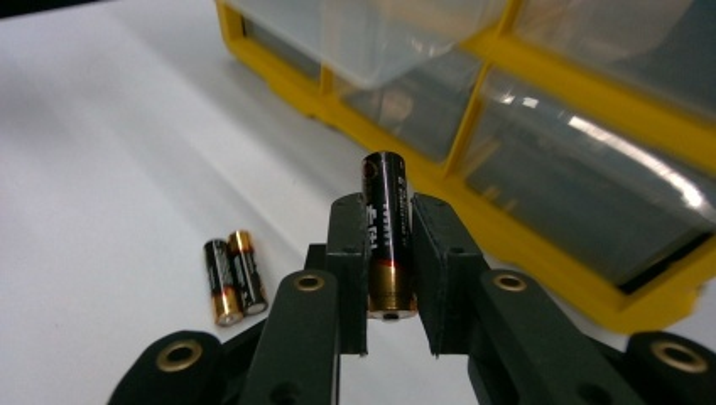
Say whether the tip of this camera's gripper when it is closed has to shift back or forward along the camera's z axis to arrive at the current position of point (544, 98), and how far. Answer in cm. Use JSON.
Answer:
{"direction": "forward", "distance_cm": 5.5}

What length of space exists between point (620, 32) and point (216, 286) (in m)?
0.215

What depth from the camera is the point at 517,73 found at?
17.0 cm

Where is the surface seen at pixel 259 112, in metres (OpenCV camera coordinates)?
(-0.083, -0.078, 0.311)

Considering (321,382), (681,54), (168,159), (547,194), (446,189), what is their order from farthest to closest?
(168,159), (446,189), (547,194), (681,54), (321,382)

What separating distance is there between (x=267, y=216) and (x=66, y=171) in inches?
5.80

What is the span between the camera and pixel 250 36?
334 mm

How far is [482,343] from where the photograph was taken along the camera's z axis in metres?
0.071

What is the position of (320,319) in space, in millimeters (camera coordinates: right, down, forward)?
(-6, 19, 61)

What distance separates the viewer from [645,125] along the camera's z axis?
0.143m

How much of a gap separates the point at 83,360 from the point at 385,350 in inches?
5.81

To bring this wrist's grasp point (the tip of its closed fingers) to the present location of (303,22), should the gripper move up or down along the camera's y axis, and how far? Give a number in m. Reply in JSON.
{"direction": "up", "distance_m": 0.080}

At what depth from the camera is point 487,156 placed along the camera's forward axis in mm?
212

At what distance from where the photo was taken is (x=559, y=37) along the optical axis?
155mm

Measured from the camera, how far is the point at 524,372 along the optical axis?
0.052m

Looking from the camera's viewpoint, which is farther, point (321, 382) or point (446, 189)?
point (446, 189)

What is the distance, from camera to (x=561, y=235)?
0.666ft

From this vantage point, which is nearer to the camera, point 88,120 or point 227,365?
point 227,365

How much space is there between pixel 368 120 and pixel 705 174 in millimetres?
190

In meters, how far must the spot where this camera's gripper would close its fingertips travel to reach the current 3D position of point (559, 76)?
0.111

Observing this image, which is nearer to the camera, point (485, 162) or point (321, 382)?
point (321, 382)

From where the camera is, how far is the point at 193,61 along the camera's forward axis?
355mm

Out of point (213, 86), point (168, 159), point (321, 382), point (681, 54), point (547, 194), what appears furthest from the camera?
point (213, 86)

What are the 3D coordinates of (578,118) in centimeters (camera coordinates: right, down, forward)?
(9.8, -3.7, 16.1)

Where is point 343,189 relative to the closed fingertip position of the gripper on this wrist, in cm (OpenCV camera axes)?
(-1.8, -1.8, 14.7)

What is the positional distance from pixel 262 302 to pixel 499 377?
0.150 m

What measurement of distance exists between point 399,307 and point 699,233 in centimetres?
14.7
